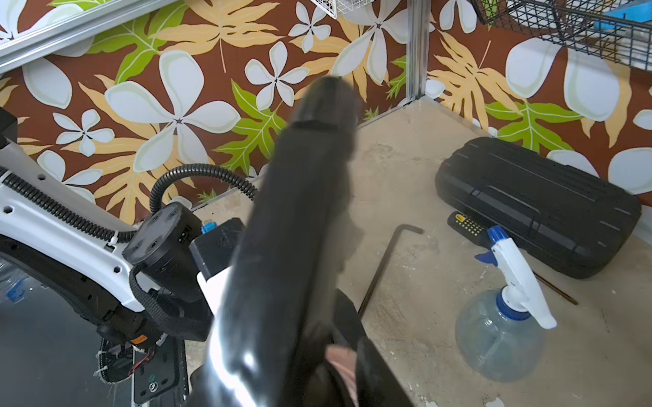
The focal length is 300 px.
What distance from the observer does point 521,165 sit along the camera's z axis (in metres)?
0.533

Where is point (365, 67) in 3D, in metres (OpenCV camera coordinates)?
(0.095, -0.320, 0.751)

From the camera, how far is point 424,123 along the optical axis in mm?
754

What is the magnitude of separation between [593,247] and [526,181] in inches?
4.66

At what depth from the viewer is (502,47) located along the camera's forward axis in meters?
0.595

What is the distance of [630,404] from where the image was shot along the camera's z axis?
390 mm

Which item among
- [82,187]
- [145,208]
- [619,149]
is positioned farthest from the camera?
[145,208]

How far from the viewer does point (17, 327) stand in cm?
56.9

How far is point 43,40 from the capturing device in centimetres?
41.2

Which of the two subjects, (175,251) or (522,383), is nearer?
(175,251)

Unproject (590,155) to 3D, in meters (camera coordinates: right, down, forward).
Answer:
(0.438, -0.077, 0.552)

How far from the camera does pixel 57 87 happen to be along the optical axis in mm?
469

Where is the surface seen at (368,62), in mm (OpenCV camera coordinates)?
(101, -329, 747)

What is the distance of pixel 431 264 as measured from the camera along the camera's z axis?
1.726 feet

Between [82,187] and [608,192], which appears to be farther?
[82,187]

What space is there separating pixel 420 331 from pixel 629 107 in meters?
0.422

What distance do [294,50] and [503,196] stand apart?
1.562ft

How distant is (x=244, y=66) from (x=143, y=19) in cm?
19.8

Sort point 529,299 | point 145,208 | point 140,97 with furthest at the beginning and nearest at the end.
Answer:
1. point 145,208
2. point 140,97
3. point 529,299

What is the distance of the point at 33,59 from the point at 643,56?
77.0 centimetres

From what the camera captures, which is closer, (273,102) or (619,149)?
(619,149)

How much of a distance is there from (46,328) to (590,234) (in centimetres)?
94.6

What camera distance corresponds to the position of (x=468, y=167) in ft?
1.800
